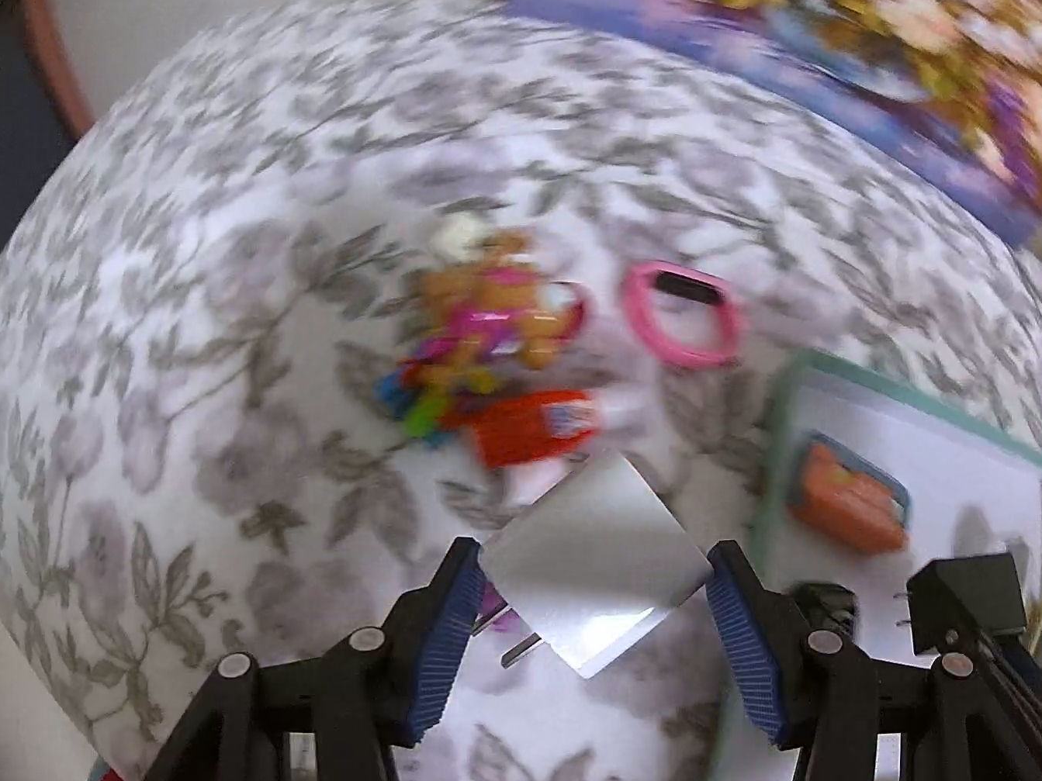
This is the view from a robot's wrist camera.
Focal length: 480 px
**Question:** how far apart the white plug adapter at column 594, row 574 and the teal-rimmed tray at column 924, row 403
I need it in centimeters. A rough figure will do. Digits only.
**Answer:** 22

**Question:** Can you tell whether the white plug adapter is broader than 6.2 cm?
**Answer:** No.

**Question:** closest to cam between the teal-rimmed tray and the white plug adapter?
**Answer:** white plug adapter

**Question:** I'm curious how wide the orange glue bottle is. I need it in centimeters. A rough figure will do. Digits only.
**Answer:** 3

